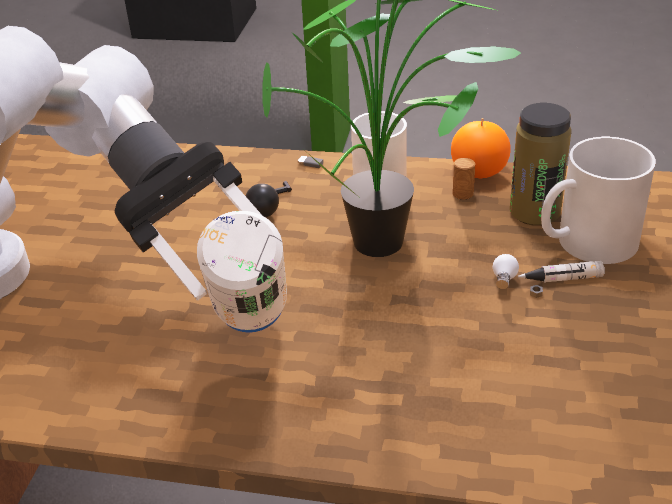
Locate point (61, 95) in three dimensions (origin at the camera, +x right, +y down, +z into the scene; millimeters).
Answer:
(-270, -154, 890)

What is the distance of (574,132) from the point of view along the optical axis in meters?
2.668

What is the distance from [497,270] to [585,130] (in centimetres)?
180.1

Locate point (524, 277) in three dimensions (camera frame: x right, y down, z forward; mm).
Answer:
(208, 28, 1005)

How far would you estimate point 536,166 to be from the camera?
1.040 m

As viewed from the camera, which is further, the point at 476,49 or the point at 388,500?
the point at 476,49

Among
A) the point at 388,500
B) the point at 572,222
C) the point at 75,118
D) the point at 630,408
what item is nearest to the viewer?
the point at 388,500

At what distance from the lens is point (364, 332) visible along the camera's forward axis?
0.959m

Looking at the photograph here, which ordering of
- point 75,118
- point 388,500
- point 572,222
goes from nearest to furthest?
1. point 388,500
2. point 75,118
3. point 572,222

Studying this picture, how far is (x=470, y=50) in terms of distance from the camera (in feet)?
2.923

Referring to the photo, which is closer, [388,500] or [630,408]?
[388,500]

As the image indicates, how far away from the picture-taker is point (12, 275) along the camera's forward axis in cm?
102.6

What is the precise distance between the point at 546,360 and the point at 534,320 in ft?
0.197

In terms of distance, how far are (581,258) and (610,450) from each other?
0.914 ft

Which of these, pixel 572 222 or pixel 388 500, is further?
pixel 572 222

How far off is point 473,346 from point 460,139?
0.323 metres

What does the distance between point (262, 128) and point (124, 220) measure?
190.6 centimetres

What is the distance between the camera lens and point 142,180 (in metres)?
0.905

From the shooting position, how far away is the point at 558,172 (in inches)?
41.25

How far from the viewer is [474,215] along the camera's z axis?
3.668 feet

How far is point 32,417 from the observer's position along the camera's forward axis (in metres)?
0.883

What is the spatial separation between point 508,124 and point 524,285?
1.790m

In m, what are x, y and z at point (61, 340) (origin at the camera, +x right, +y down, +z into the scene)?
(-0.294, 0.095, 0.970)
